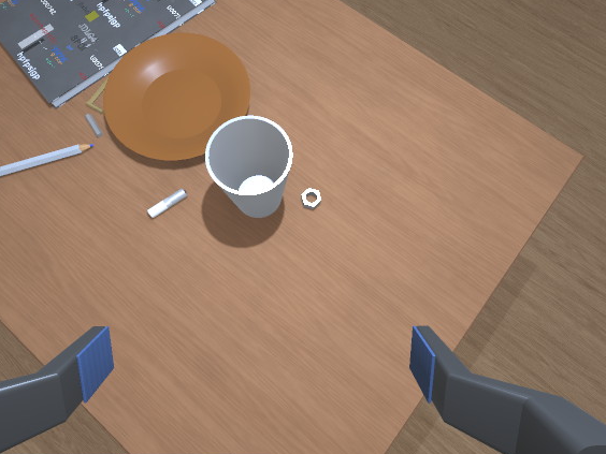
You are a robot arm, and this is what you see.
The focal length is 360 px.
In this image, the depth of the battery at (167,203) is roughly 15 in.
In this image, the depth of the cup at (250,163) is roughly 15 in.
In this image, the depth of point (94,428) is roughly 39 in.
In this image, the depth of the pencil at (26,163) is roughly 15 in.
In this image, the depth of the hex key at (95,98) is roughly 16 in.
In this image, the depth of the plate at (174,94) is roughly 17 in.
